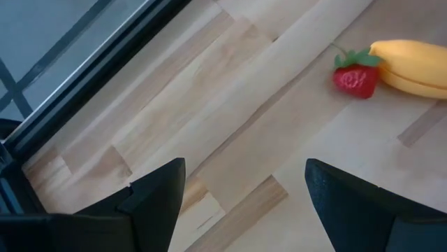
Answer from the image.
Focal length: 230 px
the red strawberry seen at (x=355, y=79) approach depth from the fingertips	8 cm
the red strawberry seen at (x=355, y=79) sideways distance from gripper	right by 9 cm
